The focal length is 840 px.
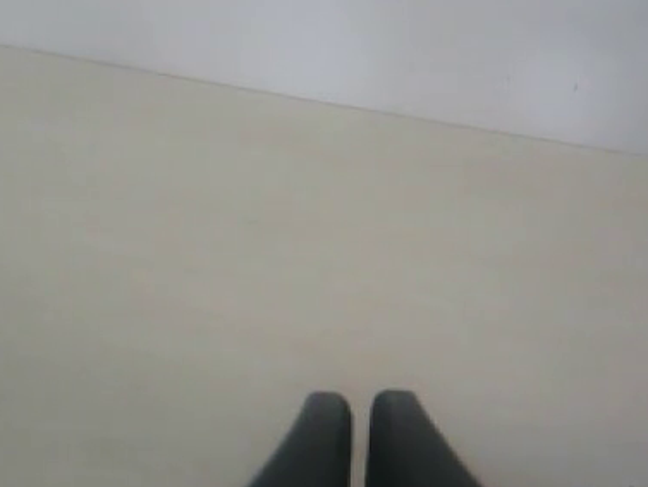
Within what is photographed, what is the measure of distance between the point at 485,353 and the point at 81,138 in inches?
12.38

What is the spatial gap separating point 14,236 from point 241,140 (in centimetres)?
18.9

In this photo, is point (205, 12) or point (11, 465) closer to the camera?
point (11, 465)

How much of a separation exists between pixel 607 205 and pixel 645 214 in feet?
0.090

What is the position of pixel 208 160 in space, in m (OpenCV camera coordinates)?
(-0.078, -0.056, 0.580)

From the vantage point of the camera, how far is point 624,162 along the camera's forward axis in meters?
0.665

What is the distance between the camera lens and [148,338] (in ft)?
1.373

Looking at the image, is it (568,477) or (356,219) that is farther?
(356,219)

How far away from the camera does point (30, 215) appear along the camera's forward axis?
0.498 m

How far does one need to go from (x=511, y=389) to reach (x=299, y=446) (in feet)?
1.111

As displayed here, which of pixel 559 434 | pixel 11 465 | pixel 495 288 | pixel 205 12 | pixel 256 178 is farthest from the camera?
pixel 205 12

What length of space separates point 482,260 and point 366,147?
0.155 metres

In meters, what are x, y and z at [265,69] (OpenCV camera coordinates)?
(-0.046, -0.137, 0.677)

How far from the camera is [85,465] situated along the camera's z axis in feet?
1.145

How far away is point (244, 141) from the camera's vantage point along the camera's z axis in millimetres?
612

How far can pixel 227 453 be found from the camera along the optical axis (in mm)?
362

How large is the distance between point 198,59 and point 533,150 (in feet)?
0.900

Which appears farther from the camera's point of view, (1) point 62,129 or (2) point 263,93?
(2) point 263,93

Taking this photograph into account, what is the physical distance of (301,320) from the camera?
1.457 ft

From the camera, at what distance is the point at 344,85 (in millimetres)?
677

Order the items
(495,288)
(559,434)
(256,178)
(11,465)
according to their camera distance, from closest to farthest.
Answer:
(11,465) → (559,434) → (495,288) → (256,178)

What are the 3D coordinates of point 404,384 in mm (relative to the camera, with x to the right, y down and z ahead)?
(40, 69, 411)

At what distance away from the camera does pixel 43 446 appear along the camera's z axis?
355 mm
